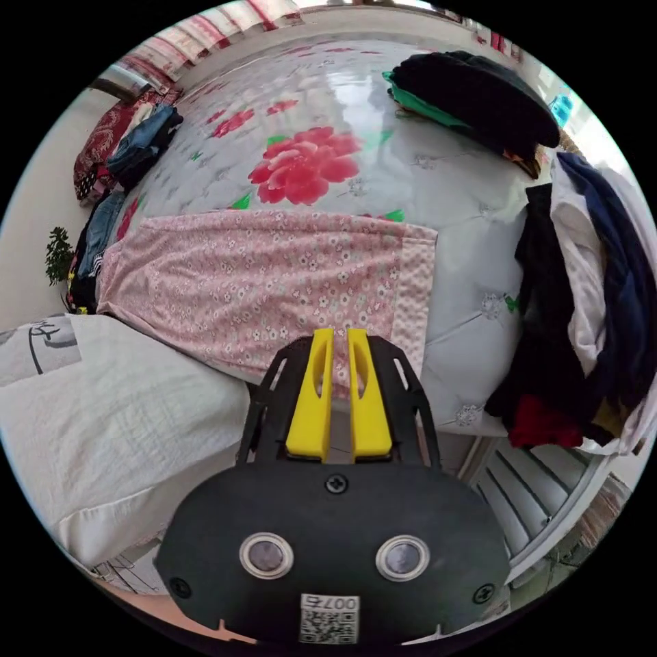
depth reading for point (380,178) = 221 mm
camera depth of point (446,211) = 203 mm
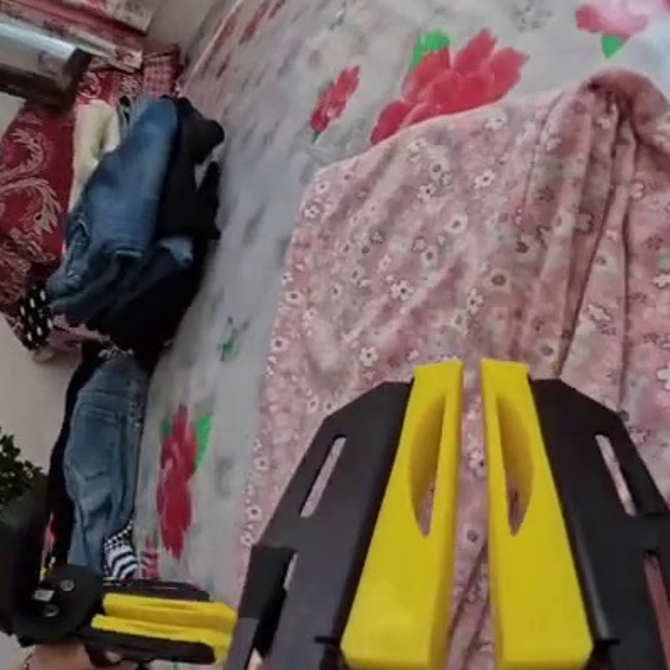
depth reading for point (108,139) = 905 mm
camera depth of point (142,201) = 601 mm
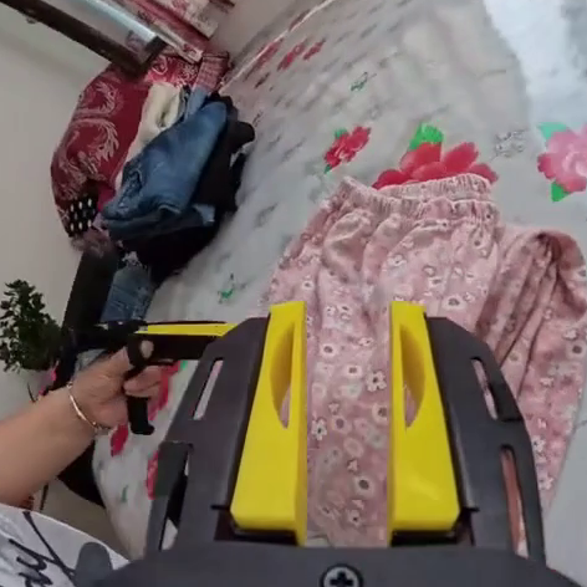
depth reading for point (231,25) = 1539 mm
camera depth of point (61,240) = 1748 mm
